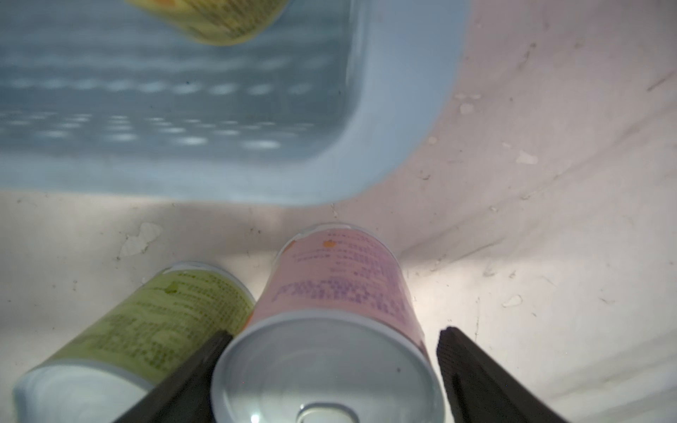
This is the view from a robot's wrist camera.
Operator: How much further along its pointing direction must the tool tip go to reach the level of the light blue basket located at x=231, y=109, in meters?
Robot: 0.051
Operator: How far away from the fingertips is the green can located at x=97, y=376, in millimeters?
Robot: 81
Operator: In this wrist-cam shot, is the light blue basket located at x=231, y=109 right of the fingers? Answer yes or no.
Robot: No
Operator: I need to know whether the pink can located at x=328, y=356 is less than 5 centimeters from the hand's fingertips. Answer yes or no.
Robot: Yes
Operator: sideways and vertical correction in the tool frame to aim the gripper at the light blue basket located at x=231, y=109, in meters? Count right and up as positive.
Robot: -0.048, 0.077
